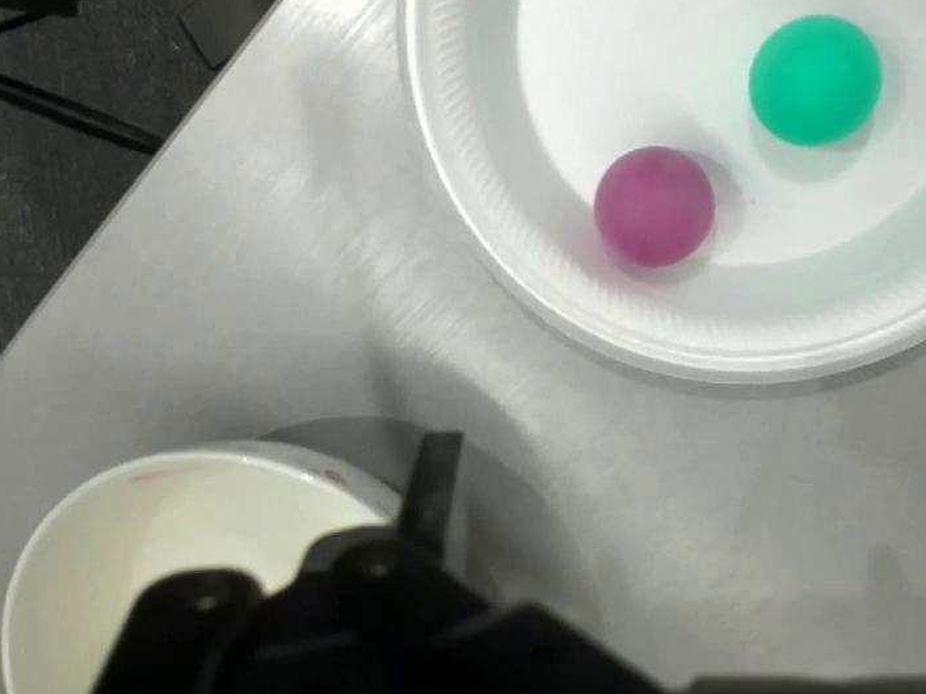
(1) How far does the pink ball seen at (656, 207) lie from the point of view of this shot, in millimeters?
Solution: The camera is 310 mm from the pink ball seen at (656, 207).
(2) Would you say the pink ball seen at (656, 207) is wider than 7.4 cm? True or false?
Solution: False
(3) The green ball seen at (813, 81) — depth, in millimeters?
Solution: Estimated at 291 mm.
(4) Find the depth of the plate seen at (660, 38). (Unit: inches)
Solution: The camera is 12.8 in from the plate seen at (660, 38).
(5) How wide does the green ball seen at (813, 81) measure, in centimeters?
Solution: Close to 3.9 cm.
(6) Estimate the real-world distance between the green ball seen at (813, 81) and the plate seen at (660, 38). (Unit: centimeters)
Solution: Just about 5.9 cm.
